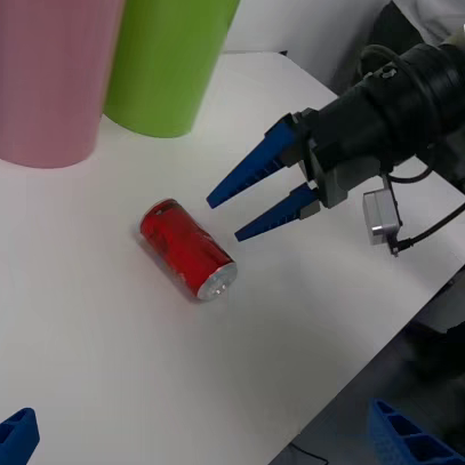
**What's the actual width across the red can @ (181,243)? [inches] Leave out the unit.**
2.0

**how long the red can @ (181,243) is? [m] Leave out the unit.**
0.114

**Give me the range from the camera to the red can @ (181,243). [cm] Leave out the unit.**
45.0

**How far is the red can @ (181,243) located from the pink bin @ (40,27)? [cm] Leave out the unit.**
23.1

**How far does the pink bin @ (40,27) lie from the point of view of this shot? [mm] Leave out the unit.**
399

